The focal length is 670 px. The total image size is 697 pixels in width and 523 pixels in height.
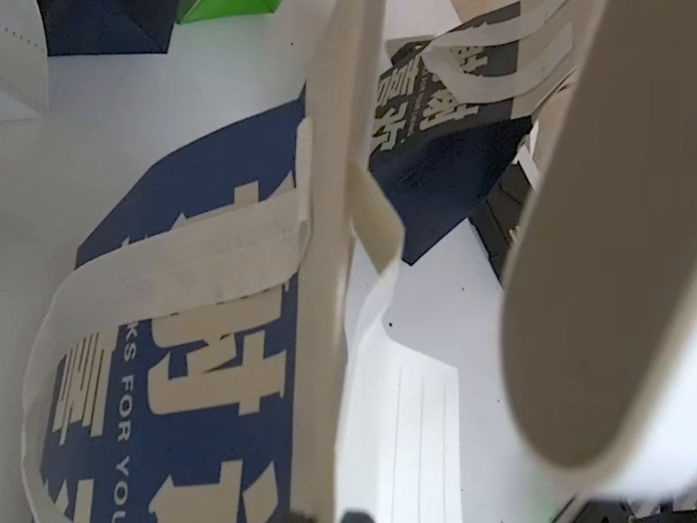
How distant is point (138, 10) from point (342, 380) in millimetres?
378

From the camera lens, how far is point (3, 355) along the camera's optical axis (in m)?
0.36

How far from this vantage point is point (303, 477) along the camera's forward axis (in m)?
0.12

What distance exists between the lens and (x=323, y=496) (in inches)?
4.17

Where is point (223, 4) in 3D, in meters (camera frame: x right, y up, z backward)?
(-0.101, 0.193, -0.514)

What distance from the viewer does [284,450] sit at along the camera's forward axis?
5.32 inches

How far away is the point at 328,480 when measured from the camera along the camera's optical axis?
4.23 inches

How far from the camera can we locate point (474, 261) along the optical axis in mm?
623

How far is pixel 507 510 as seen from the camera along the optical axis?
54.6cm

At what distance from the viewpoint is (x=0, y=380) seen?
0.36 metres

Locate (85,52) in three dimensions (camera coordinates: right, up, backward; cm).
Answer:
(-17.9, 13.3, -43.8)

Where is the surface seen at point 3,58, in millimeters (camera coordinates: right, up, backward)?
(-186, 102, -344)

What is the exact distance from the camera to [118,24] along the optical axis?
42.8 cm
